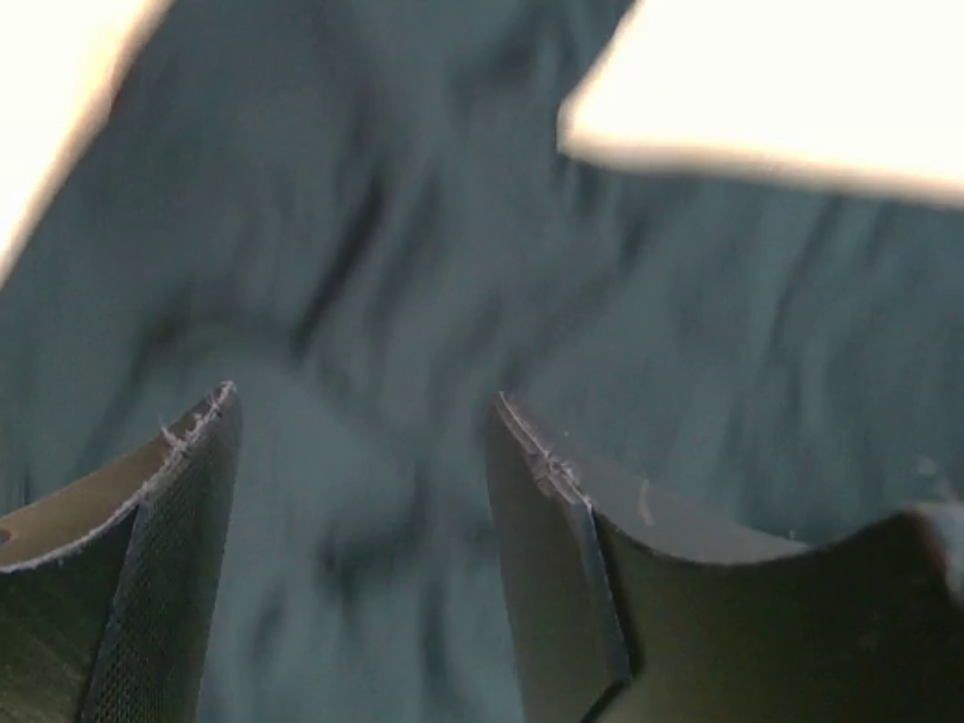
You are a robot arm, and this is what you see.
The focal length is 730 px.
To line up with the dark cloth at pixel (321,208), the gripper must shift left.
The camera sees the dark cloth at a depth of 27.9 centimeters.
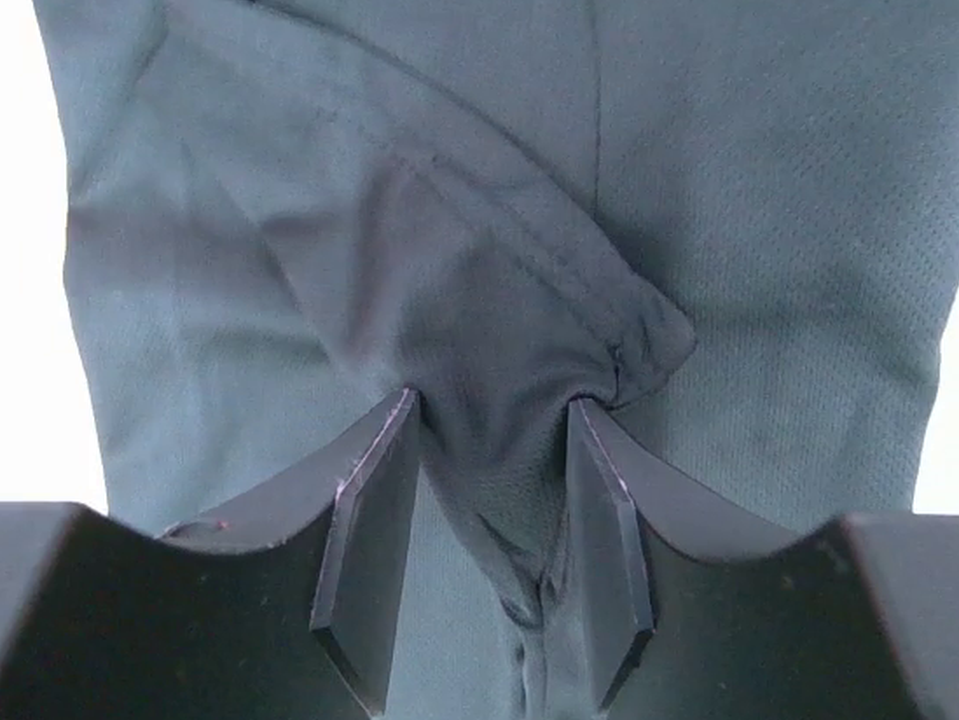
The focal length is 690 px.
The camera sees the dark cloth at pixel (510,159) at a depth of 14.1 centimeters.
